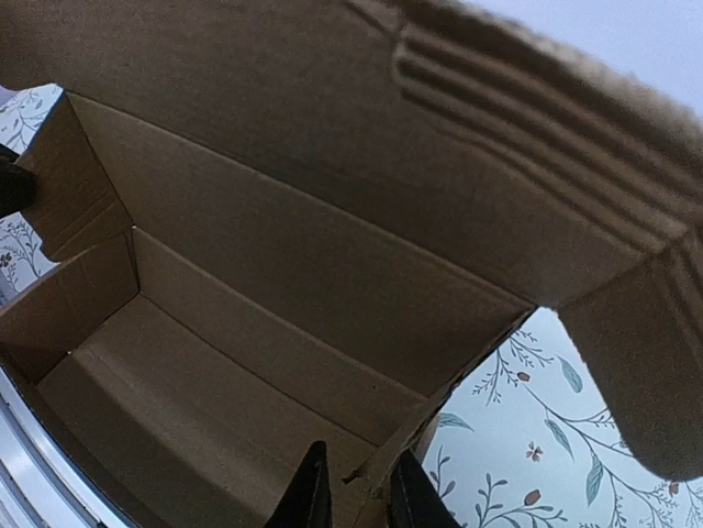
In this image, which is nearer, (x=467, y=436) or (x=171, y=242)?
(x=171, y=242)

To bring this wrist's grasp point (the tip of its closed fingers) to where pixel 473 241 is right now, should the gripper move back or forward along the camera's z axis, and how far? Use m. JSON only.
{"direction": "back", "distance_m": 0.032}

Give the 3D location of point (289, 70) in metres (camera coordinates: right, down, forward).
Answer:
(-0.010, -0.029, 0.052)

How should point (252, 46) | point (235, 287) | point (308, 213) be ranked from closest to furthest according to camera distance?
point (252, 46)
point (308, 213)
point (235, 287)

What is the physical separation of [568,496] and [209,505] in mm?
187

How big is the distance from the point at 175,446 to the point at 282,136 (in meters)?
0.159

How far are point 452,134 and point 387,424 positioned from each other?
129mm

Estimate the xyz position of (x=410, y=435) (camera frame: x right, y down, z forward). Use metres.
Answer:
(0.014, 0.041, 0.083)

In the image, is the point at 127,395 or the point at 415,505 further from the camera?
the point at 127,395

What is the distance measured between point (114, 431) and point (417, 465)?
0.524ft

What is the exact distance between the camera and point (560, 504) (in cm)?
15.3

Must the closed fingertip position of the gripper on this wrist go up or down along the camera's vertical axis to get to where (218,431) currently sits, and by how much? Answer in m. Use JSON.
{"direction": "down", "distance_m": 0.029}

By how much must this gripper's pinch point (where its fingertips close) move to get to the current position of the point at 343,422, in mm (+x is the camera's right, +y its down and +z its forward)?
(-6, 22, 71)

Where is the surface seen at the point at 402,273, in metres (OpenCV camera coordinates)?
(0.010, 0.002, 0.079)

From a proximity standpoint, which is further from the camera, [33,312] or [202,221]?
[33,312]

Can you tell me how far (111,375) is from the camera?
16.6 centimetres

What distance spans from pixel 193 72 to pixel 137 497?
7.09 inches

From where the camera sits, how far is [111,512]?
0.134 meters

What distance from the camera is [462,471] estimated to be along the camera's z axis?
165mm

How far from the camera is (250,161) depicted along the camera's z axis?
0.251 ft

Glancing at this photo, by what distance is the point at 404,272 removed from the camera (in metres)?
0.078

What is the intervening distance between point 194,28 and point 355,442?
17.2 centimetres

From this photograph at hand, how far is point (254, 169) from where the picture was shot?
79 millimetres

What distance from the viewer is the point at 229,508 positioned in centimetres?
14.0

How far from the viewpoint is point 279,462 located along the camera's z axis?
0.511ft

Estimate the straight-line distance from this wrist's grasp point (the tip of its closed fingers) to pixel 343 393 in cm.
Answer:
5.2

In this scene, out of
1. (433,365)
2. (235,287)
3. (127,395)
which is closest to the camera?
(433,365)
